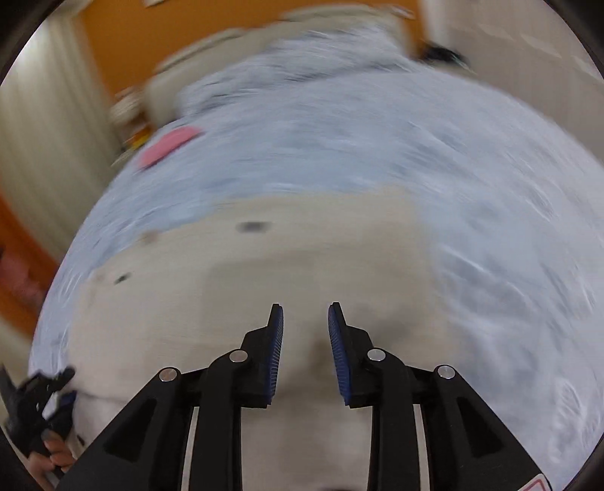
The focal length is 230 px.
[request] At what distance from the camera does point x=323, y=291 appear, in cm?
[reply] Roughly 20.3 cm
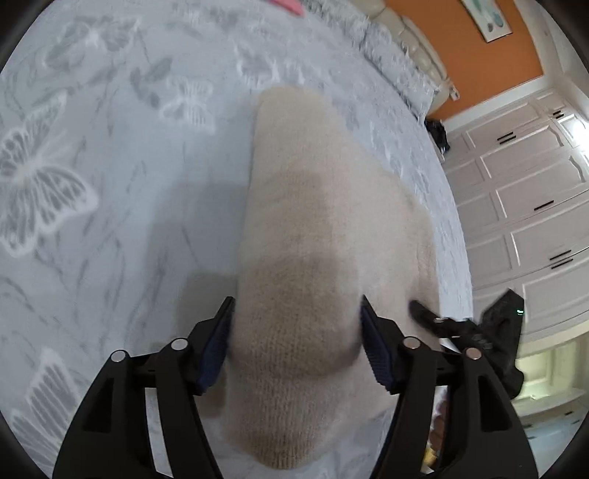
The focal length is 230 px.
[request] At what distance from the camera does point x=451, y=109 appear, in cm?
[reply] Roughly 161.3 cm
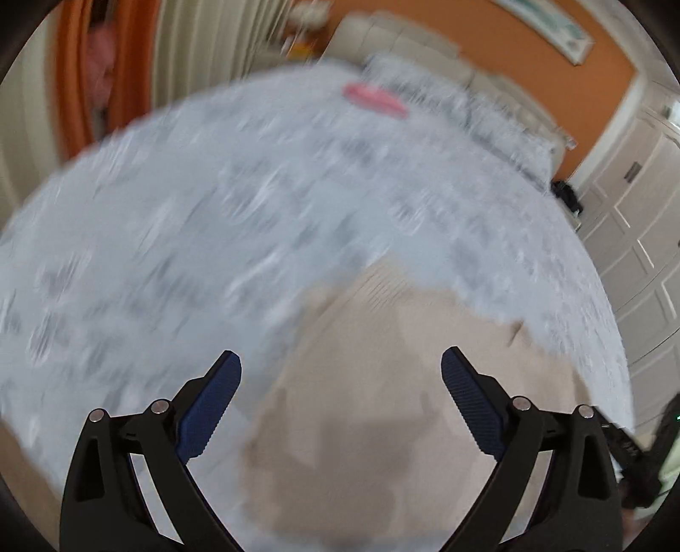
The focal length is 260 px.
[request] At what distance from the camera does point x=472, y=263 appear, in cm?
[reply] Roughly 40.5 cm
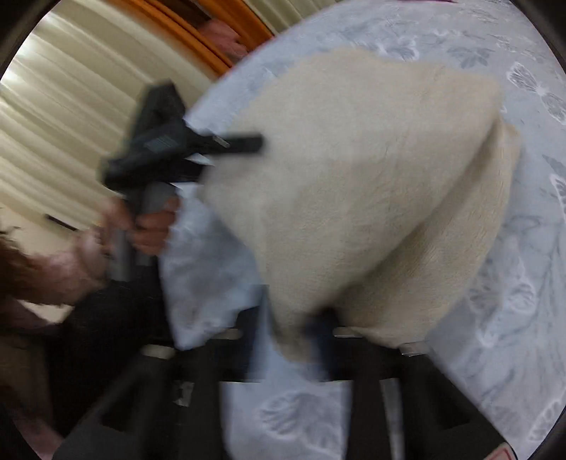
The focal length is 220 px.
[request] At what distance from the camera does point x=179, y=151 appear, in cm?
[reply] Roughly 14.2 cm
